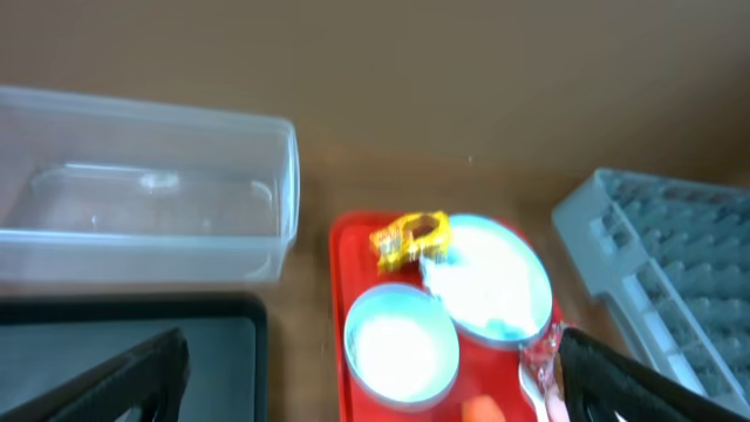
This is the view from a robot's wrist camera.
Q1. Project the fingertip-to-red tray @ (488,367) vector onto the approach axis: how long is it, in centimeters? Spell it out.
A1. Twenty-four centimetres.

Q2. Lateral offset, tool tip to the red tray @ (488,367), in centimeters? Spell it out.
A2. Thirteen centimetres right.

Q3. What up/down adjustment of the end effector, in its own frame, centers it on the red tray @ (488,367), in centimeters? Spell it out.
A3. Twenty-seven centimetres down.

